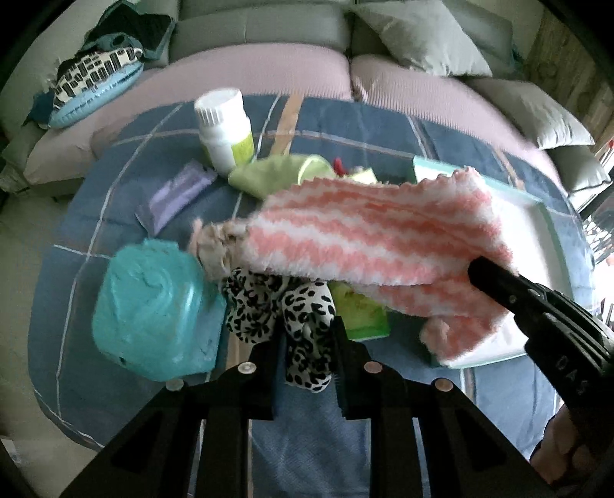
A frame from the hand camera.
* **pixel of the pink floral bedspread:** Not in the image.
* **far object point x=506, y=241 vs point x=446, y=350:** Point x=446, y=350.
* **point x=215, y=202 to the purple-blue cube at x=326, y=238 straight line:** Not in view.
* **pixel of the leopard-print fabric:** x=291, y=306
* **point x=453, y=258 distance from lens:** 11.2 centimeters.
